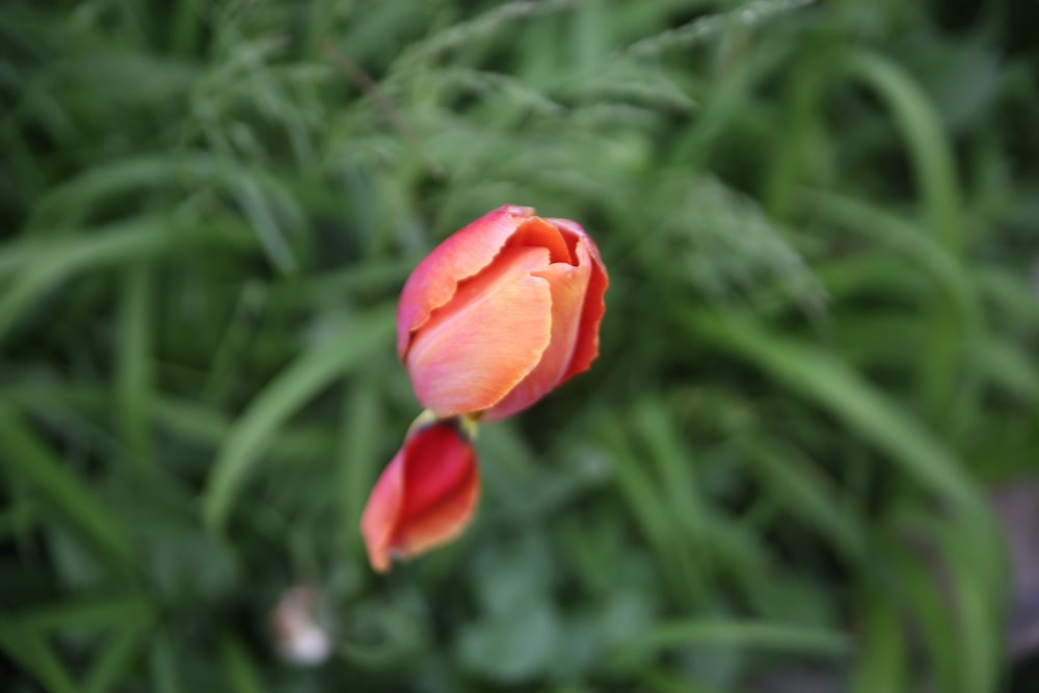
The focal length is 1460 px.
measured depth of the white blurred flower @ (299,628): 51.5 cm.
measured depth of the curved grass blade @ (287,405): 50.7 cm.
measured depth of the red flower bud pair @ (479,362): 36.7 cm.
measured depth of the narrow green leaf @ (843,399): 54.9 cm.
measured depth of the point at (830,454): 63.1 cm.
measured depth of the pink-orange petal @ (561,335): 36.8 cm.
the point at (574,595) distance from viewpoint: 57.6 cm.
